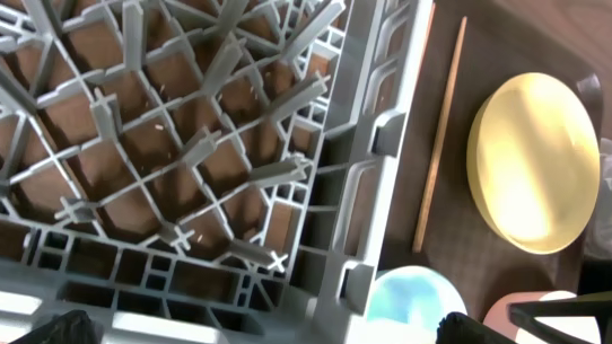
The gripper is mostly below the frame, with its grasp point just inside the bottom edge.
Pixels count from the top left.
Left of the end effector or right of it, where's the yellow plate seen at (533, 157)? Answer in JSON.
Answer:
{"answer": "right"}
From the camera, how far is the yellow plate? (in centimeters) Roughly is fine. Answer in JSON.
Answer:
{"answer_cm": 40}
